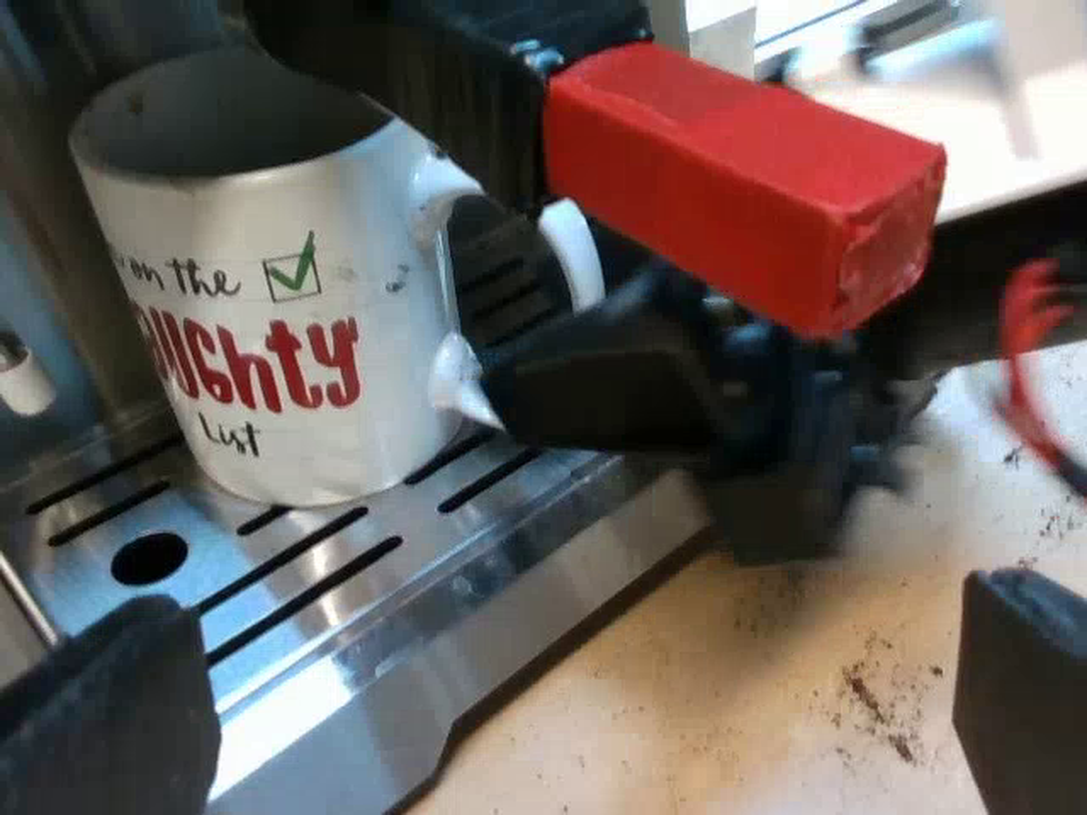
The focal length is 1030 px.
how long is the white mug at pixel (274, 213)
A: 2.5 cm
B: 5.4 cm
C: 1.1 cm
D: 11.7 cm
D
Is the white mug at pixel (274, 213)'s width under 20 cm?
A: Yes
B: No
A
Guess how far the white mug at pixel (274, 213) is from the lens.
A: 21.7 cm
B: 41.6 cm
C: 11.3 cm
A
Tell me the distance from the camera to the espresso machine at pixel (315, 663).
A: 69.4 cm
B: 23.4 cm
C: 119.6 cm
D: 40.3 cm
B
